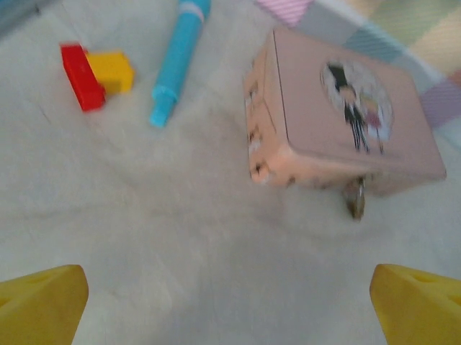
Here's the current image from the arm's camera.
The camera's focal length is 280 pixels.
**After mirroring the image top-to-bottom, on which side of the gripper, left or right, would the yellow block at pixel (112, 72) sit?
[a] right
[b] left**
[b]

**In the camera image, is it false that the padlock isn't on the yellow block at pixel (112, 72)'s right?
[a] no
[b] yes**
[b]

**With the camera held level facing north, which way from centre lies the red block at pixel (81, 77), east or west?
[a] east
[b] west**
[b]

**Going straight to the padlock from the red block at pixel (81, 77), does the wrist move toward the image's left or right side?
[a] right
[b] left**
[a]

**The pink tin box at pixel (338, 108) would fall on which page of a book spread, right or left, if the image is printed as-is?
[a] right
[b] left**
[a]

